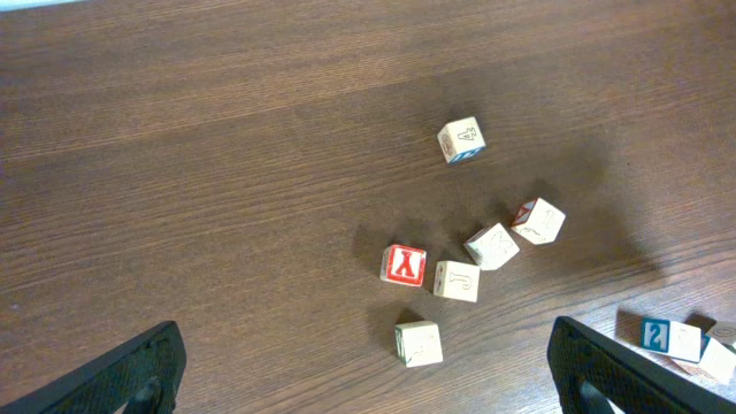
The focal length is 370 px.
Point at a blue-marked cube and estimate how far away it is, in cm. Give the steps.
Location: (458, 137)
Opposite edges: (454, 121), (467, 158)
Apparent span = √((467 - 454)² + (158 - 121)²) = 39 px
True span ≈ 3.7 cm
Depth = focal length · true span / apparent span = 370 · 3.7 / 39 = 35.1 cm
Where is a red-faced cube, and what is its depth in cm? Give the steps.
Location: (405, 259)
Opposite edges: (383, 261), (423, 268)
Apparent span = √((423 - 383)² + (268 - 261)²) = 41 px
True span ≈ 3.4 cm
Depth = focal length · true span / apparent span = 370 · 3.4 / 41 = 30.7 cm
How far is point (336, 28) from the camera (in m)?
0.385
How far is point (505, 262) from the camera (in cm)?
35.8
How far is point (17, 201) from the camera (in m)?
0.309
